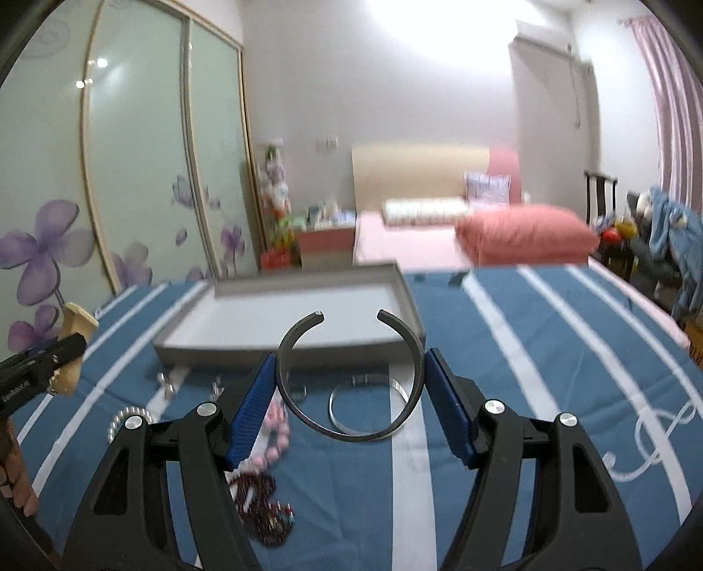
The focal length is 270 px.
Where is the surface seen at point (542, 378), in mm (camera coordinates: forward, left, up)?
(211, -192, -95)

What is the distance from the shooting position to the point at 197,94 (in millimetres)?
1204

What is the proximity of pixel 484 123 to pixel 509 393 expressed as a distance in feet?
7.865

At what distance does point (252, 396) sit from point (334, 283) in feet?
1.179

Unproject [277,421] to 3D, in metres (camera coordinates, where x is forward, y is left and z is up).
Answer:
(0.202, 0.063, -0.115)

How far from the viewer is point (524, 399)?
0.644 ft

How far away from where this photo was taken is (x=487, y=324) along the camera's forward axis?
1.009 ft

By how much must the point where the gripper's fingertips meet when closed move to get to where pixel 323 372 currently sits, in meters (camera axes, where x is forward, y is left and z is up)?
(0.138, 0.031, -0.053)

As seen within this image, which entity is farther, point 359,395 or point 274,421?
point 359,395

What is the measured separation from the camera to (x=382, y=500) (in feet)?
0.463

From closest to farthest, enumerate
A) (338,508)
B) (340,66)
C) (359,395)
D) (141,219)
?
(338,508), (359,395), (141,219), (340,66)

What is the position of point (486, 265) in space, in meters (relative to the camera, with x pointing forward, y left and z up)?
(1.113, -0.605, 0.089)

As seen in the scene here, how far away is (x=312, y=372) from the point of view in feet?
0.883

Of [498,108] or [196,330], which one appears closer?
[196,330]

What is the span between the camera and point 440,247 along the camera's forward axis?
1408mm

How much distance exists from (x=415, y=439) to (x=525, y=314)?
24.0cm

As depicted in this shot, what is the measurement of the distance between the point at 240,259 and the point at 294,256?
44.7cm

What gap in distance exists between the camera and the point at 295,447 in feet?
0.614

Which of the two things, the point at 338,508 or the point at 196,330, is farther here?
the point at 196,330

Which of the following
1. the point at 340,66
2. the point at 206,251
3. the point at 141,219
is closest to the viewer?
the point at 141,219

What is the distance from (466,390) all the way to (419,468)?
0.128 meters

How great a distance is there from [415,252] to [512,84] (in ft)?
6.504

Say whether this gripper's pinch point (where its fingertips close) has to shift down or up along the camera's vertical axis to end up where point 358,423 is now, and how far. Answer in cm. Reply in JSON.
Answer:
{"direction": "down", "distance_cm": 8.0}

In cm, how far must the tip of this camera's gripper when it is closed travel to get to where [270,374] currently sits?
4.2

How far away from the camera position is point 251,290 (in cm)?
44.4

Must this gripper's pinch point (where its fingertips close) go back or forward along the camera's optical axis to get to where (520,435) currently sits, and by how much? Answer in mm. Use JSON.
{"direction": "back", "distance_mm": 74}

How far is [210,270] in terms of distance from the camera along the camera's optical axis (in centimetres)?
157.5
